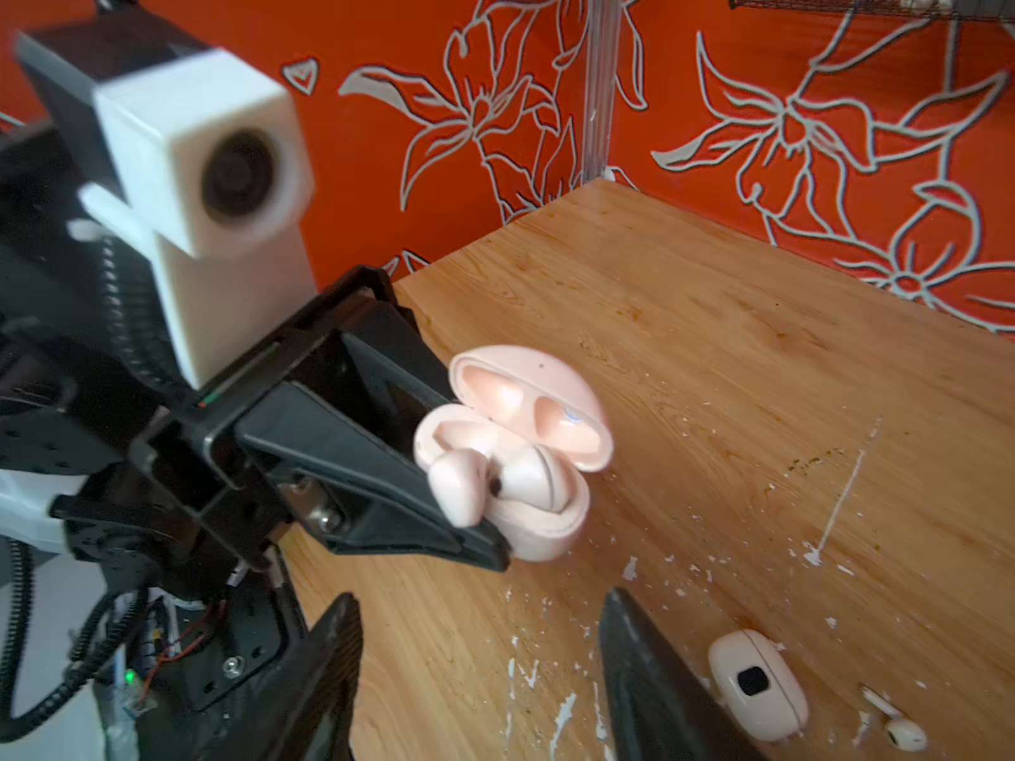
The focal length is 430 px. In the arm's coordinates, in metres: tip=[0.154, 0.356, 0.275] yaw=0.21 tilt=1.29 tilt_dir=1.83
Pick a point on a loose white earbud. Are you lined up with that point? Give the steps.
Loose white earbud: at (903, 732)
Spot straight below the gripper: below the picture
Offset right in the picture ~ 0.222 m
Offset up in the picture ~ 0.018 m
Picture right, in the arm's axes = (cos(yaw), sin(yaw)) = (cos(0.21), sin(0.21)) = (0.978, 0.208)
Picture up, in the arm's axes = (-sin(yaw), cos(yaw)) = (-0.208, 0.978)
Move = offset right * picture right + offset up * picture up = 0.222 * (0.978, 0.208) + 0.018 * (-0.208, 0.978) = (0.213, 0.064) m
Target = tip + move = (0.154, 0.356) + (0.213, 0.064) = (0.367, 0.420) m
Length of the move = sqrt(0.213**2 + 0.064**2) = 0.222 m
Lined up (within 0.02 m)? 0.222 >= 0.02, so no
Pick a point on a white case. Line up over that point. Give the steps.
White case: at (759, 684)
Spot straight below the gripper: below the picture
Offset right in the picture ~ 0.141 m
Offset up in the picture ~ 0.037 m
Picture right, in the arm's axes = (cos(yaw), sin(yaw)) = (cos(0.21), sin(0.21)) = (0.978, 0.208)
Picture up, in the arm's axes = (-sin(yaw), cos(yaw)) = (-0.208, 0.978)
Move = offset right * picture right + offset up * picture up = 0.141 * (0.978, 0.208) + 0.037 * (-0.208, 0.978) = (0.130, 0.066) m
Target = tip + move = (0.154, 0.356) + (0.130, 0.066) = (0.284, 0.422) m
Length of the move = sqrt(0.130**2 + 0.066**2) = 0.146 m
Already lined up (within 0.02 m)? 0.146 >= 0.02, so no
